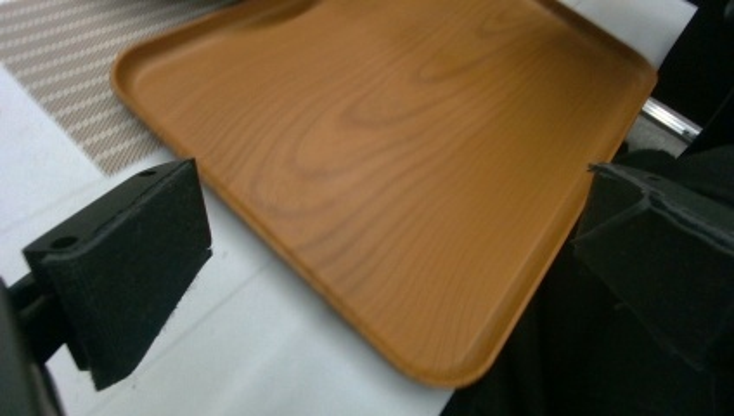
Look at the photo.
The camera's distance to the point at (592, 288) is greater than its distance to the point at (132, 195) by 0.150 m.
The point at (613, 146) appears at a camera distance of 0.283 m.
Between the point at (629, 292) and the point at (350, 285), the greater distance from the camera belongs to the point at (350, 285).
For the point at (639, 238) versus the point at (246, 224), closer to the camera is the point at (639, 238).
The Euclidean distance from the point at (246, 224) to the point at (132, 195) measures 0.126 m.
